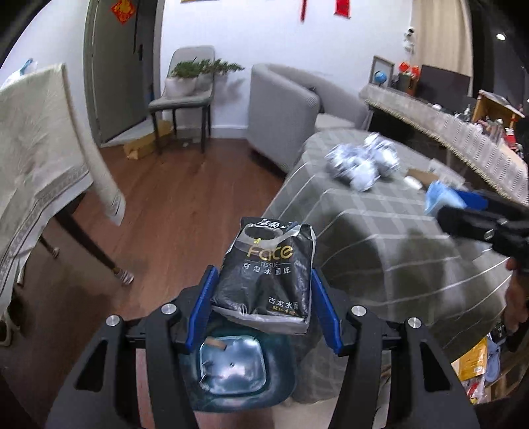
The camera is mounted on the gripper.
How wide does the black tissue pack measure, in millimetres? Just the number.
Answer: 51
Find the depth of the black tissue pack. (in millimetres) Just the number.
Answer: 112
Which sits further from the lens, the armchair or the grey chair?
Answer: grey chair
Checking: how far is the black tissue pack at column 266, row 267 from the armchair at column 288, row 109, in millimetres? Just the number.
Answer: 982
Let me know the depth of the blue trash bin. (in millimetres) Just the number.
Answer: 471
